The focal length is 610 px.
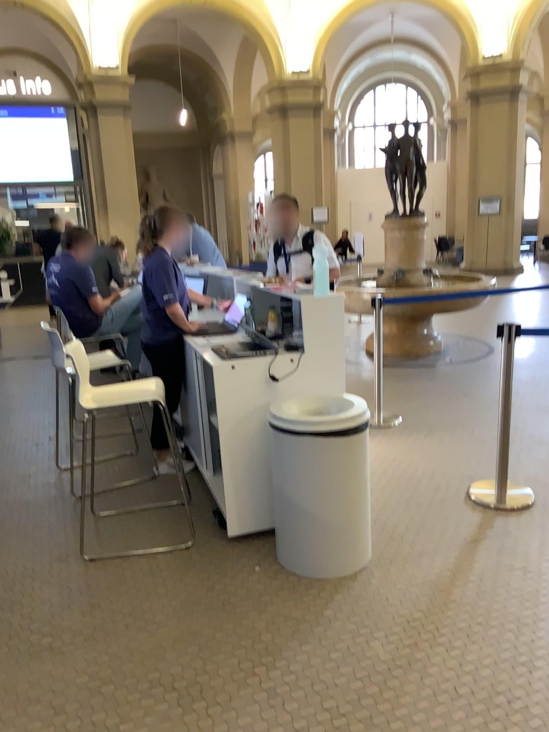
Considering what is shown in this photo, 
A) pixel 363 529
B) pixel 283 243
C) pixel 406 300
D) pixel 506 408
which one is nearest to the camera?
pixel 363 529

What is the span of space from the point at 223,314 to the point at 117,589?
1668 mm

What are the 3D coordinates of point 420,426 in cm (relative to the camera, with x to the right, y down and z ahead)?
(106, 46, 447)

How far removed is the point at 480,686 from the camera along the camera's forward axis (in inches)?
79.6

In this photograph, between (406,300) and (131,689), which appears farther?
(406,300)

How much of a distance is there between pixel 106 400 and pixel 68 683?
4.16 feet

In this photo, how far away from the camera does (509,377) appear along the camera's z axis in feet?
10.4

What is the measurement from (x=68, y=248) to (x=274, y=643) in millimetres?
3240

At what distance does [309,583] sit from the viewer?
2633 mm

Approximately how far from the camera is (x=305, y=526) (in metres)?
2.62

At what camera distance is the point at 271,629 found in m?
2.34

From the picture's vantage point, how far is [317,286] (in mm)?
3027

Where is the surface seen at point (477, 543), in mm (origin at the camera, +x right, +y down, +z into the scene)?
(948, 843, 2855)

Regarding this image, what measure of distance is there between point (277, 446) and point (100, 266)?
289 centimetres

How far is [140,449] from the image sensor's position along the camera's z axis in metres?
4.22

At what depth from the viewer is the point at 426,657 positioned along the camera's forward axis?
215 centimetres

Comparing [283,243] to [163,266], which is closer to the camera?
[163,266]

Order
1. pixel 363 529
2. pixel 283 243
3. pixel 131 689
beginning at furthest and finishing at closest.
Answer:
1. pixel 283 243
2. pixel 363 529
3. pixel 131 689

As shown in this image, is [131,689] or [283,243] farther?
[283,243]

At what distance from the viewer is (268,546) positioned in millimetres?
2936

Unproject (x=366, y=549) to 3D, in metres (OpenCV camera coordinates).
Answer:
(0.40, 0.83, 2.71)

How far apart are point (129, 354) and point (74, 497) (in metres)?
1.20

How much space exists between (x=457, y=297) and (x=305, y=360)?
89.8 inches
